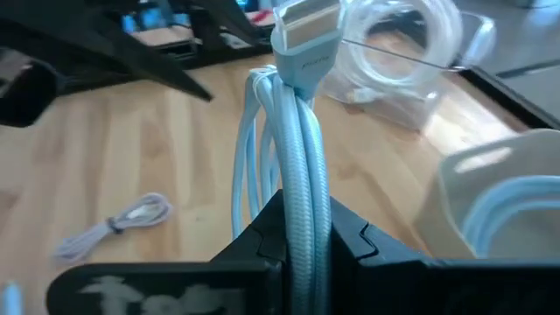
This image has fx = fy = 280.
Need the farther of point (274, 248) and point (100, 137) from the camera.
point (100, 137)
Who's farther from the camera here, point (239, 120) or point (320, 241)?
point (239, 120)
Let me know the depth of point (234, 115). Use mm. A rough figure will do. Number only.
410
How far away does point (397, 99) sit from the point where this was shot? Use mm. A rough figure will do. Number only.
380
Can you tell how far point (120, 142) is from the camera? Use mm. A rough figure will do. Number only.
382
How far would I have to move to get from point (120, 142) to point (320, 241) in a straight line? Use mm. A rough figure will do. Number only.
384
